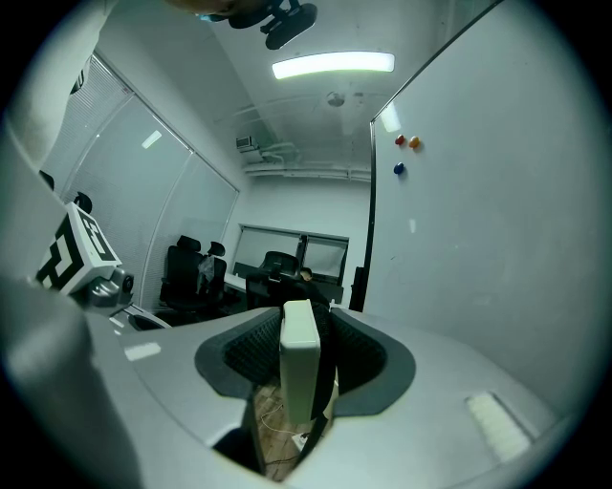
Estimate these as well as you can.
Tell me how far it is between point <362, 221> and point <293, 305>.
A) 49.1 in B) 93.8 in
B
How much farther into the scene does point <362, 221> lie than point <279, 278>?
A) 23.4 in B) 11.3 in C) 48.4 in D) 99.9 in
C
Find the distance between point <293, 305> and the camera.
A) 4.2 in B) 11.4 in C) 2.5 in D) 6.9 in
A
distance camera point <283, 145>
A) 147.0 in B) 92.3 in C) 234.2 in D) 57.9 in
B
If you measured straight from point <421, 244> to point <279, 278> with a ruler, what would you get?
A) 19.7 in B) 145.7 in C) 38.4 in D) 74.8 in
C
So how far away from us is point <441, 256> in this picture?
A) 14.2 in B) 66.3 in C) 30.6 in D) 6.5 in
D
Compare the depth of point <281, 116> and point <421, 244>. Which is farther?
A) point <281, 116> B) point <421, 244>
A
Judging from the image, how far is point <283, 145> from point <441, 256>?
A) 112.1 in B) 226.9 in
A
